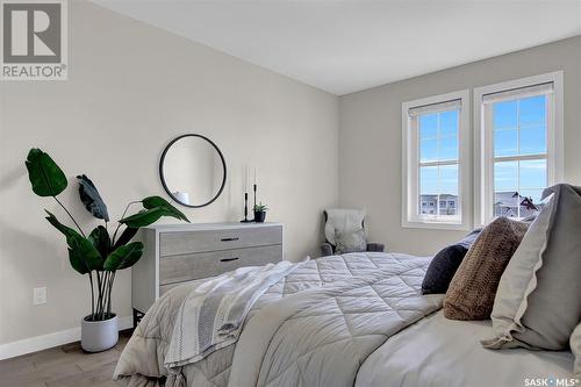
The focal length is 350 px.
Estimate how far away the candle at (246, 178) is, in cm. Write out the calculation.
Edges: (246, 165), (246, 192)
Physical size ≈ 30.1 cm
Size in the image = 192 − 165 = 27 px
Depth = focal length × physical size / size in the image = 350 × 30.1 / 27 = 390.2 cm
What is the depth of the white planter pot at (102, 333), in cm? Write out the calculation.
Edges: (94, 314), (94, 353)
Physical size ≈ 27.0 cm
Size in the image = 353 − 314 = 39 px
Depth = focal length × physical size / size in the image = 350 × 27.0 / 39 = 242.3 cm
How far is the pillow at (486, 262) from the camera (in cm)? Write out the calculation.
Edges: (504, 217), (460, 320)
Physical size ≈ 39.8 cm
Size in the image = √((504 − 460)² + (320 − 217)²) = 112 px
Depth = focal length × physical size / size in the image = 350 × 39.8 / 112 = 124.4 cm
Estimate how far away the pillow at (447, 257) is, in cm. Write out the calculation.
Edges: (476, 229), (439, 293)
Physical size ≈ 32.3 cm
Size in the image = √((476 − 439)² + (293 − 229)²) = 74 px
Depth = focal length × physical size / size in the image = 350 × 32.3 / 74 = 152.8 cm
